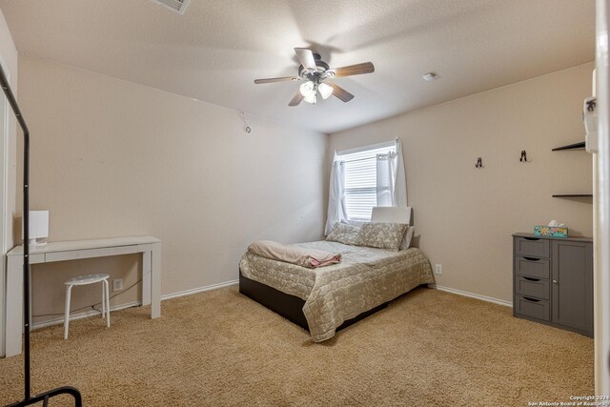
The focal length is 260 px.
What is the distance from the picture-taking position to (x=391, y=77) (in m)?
2.74

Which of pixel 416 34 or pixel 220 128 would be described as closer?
pixel 416 34

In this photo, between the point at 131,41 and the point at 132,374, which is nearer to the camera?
the point at 132,374

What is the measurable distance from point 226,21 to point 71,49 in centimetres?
148

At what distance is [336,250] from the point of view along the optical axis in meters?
3.39

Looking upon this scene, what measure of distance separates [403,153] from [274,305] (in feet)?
9.21

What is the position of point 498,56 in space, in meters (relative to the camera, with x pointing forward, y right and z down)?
(2.34, 1.76, -1.34)

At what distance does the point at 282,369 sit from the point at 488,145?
3.23m

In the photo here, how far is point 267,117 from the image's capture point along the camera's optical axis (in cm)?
400

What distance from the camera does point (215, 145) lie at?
3.50 metres

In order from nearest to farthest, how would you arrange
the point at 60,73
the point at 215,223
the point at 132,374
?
the point at 132,374
the point at 60,73
the point at 215,223

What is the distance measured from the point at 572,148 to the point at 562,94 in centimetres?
56

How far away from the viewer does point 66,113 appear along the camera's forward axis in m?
2.52

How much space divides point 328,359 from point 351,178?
3.22 meters

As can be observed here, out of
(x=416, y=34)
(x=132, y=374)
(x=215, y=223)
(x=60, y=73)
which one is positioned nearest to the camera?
(x=132, y=374)

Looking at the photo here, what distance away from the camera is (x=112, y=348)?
2029 mm

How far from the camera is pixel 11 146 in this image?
214 centimetres

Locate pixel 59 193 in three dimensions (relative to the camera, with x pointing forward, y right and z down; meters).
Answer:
(2.47, -2.35, -0.09)

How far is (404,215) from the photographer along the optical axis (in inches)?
147

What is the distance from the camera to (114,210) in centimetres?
275

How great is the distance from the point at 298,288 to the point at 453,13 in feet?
8.05

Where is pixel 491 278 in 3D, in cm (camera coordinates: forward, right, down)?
(302, 218, 88)
